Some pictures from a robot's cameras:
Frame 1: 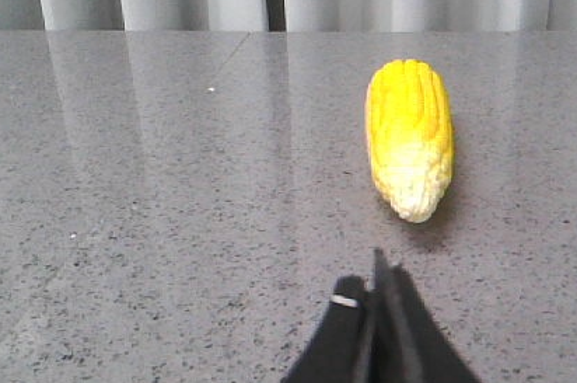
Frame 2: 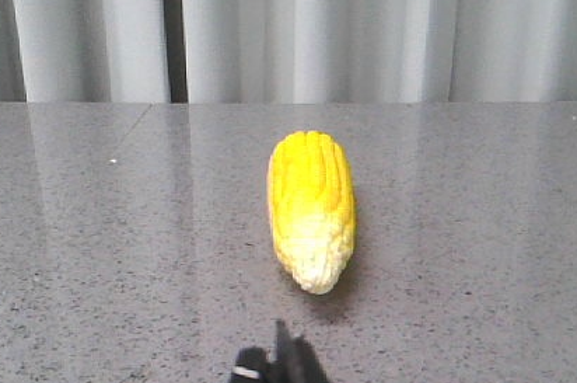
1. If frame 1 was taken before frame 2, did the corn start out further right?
yes
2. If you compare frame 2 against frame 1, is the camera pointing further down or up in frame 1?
down
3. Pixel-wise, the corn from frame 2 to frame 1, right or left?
right
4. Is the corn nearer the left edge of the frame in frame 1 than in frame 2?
no
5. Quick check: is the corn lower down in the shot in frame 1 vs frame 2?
no
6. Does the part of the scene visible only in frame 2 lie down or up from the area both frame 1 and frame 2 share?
up
